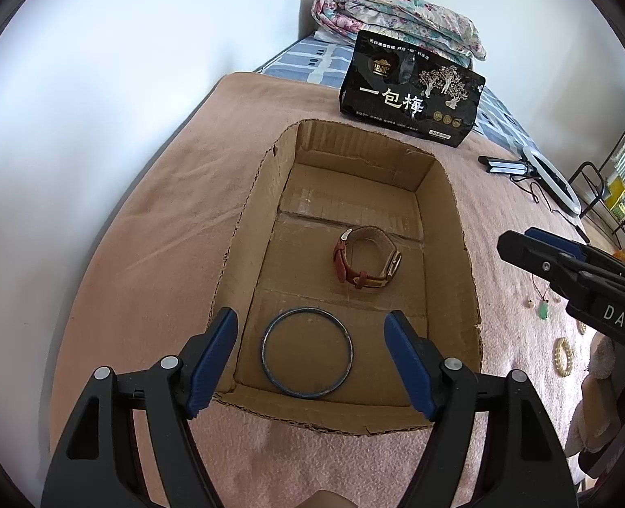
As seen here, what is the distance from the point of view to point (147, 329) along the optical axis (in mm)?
169

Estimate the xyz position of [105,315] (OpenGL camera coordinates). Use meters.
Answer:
(-0.187, -0.058, -0.165)

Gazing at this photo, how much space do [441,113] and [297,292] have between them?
0.370 m

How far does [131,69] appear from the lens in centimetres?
17.1

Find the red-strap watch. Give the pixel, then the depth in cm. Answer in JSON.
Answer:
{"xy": [367, 260], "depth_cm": 22.6}

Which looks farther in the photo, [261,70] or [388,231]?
[261,70]

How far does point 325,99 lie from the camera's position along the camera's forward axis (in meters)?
0.383

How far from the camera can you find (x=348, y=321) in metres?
0.195

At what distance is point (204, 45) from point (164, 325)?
1.385 ft

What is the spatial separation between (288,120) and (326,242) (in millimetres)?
221

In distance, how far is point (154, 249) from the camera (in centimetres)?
20.5

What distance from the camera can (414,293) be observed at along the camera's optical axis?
0.712 ft

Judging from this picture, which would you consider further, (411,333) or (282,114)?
(282,114)

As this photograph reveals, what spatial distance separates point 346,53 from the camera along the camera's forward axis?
66.2 centimetres

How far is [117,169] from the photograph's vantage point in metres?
0.219

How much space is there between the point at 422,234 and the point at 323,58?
683 mm

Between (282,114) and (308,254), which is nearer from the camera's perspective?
(308,254)

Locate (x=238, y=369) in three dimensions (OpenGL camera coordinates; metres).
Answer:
(-0.054, -0.085, -0.165)

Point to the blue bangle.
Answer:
(307,353)
